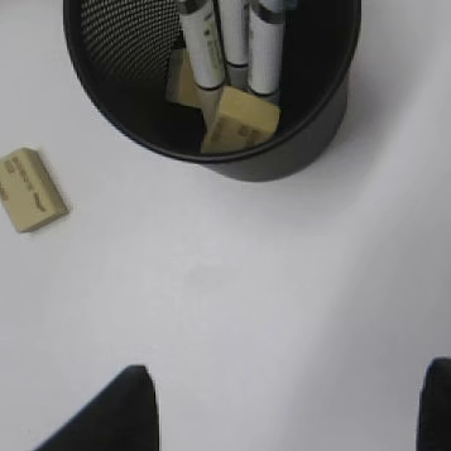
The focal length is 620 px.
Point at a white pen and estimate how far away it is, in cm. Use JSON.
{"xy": [263, 25], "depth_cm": 18.1}
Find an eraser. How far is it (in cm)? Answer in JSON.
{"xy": [19, 177], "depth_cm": 26.2}
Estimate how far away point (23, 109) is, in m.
0.267
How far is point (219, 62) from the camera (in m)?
0.202
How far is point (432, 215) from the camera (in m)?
0.259
